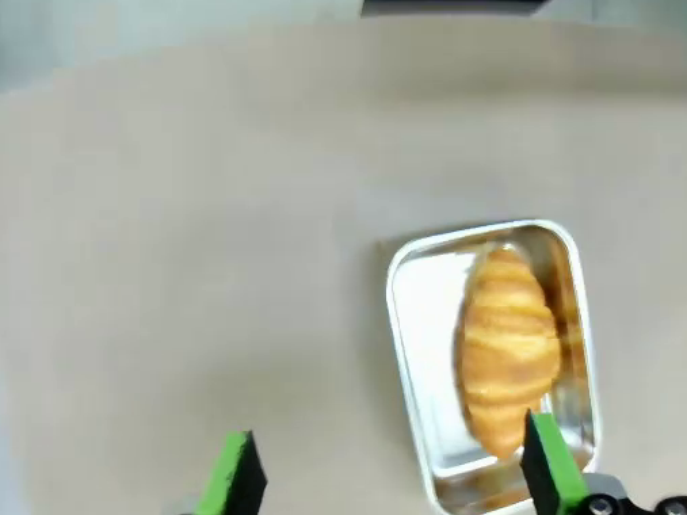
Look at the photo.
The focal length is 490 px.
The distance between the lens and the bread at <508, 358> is 31 cm.
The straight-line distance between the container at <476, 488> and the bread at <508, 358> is 11 cm.
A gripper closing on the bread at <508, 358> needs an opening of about 7 cm.
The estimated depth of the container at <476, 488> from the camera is 34 cm.
